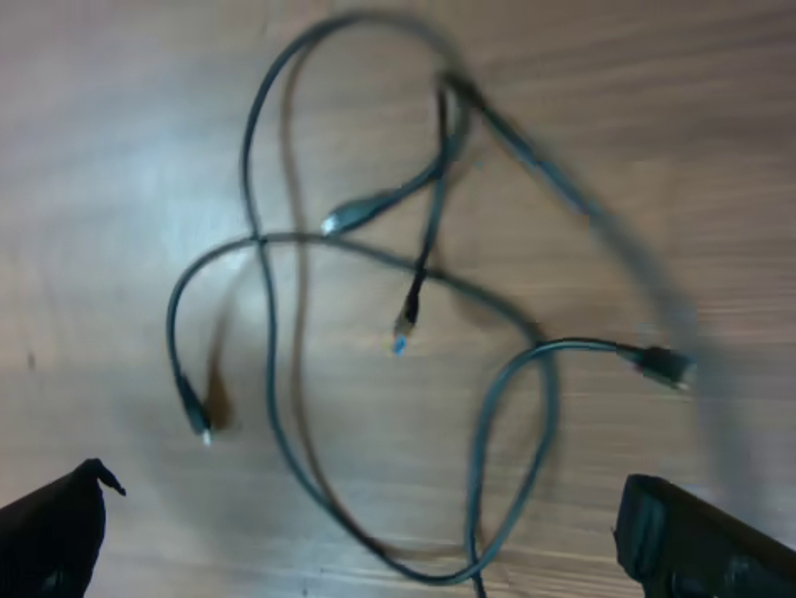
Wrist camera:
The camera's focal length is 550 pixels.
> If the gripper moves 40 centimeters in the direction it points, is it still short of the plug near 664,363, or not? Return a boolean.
false
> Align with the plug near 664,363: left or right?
right
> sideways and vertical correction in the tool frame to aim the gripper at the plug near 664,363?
15.5 centimeters to the right and 7.8 centimeters down
